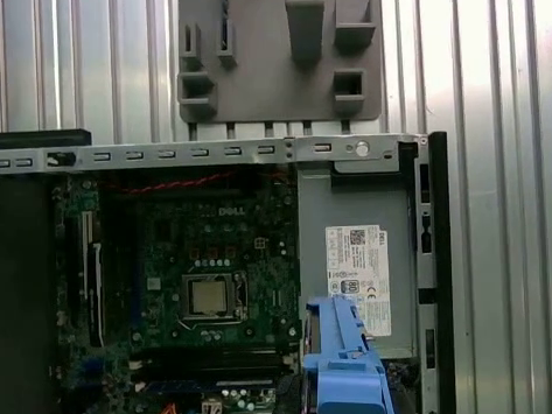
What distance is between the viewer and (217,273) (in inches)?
18.12

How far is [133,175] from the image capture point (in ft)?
1.07

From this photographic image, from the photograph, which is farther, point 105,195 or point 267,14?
point 267,14

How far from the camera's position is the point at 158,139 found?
0.49 metres

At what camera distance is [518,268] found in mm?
454

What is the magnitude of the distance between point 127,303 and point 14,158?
178 mm

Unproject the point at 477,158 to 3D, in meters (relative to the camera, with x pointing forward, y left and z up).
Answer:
(0.460, -0.208, 0.051)

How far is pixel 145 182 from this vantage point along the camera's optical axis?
12.75 inches

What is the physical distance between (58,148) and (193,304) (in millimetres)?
204

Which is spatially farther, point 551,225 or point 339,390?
point 551,225

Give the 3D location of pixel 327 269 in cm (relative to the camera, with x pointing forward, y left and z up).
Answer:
(31.6, -3.6, -4.3)

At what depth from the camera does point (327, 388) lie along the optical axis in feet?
0.39

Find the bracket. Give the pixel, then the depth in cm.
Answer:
(347, 376), 12.2 cm

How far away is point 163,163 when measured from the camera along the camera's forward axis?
312 mm

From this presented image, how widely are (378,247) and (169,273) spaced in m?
0.24

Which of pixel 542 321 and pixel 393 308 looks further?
pixel 542 321

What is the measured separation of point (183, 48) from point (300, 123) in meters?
0.14

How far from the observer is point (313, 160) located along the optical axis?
0.31 meters
